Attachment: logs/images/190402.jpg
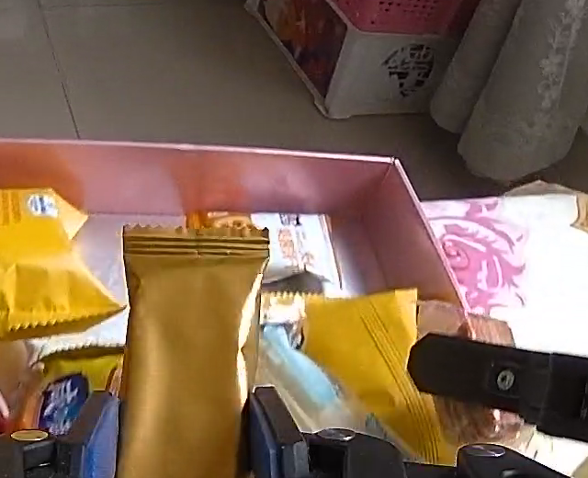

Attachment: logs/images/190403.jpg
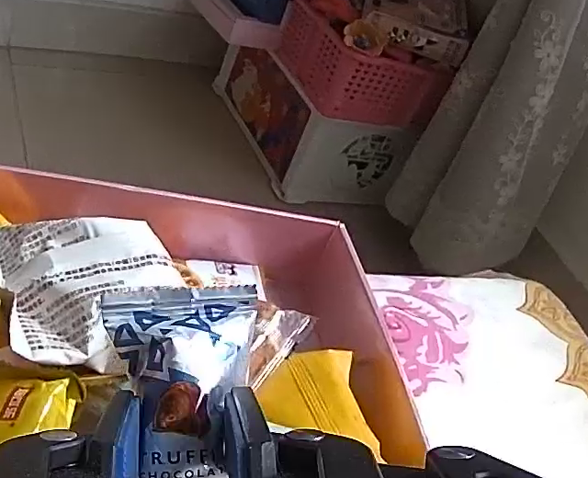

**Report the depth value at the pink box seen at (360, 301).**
The range from the camera to the pink box seen at (360, 301) is 32 centimetres.

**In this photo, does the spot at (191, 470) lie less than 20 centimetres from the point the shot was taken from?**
Yep.

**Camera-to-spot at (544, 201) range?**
From the lens, the spot at (544, 201) is about 96 centimetres away.

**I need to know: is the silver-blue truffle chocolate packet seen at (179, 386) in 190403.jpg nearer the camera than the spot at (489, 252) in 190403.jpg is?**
Yep.

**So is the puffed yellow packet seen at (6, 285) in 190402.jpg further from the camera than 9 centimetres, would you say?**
Yep.

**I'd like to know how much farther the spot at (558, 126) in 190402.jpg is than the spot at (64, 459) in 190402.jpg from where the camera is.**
The difference in camera distance, the spot at (558, 126) in 190402.jpg minus the spot at (64, 459) in 190402.jpg, is 80 centimetres.

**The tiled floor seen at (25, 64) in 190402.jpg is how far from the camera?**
The range from the camera to the tiled floor seen at (25, 64) in 190402.jpg is 89 centimetres.

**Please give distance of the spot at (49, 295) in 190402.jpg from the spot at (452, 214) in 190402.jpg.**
The spot at (49, 295) in 190402.jpg and the spot at (452, 214) in 190402.jpg are 26 centimetres apart.

